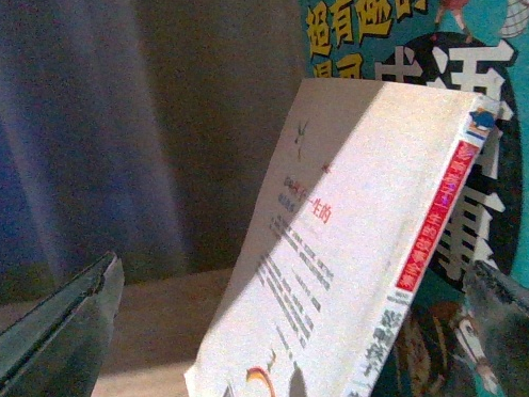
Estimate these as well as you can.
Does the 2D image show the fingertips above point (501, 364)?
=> yes
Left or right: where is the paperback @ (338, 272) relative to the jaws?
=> right
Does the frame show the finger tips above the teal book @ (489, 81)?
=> no
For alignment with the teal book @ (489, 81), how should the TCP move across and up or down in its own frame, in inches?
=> right: 2.4; up: 1.3
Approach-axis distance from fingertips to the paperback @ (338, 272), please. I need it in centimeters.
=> 4.1
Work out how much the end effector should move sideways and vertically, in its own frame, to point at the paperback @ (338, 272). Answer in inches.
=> right: 0.9; down: 1.5
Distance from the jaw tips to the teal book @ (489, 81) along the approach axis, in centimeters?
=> 4.6
